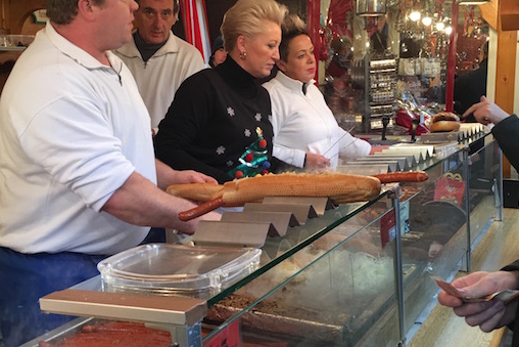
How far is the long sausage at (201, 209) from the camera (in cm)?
152.6
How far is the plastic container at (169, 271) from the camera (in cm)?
123.7
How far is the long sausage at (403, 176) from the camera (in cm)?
172.7
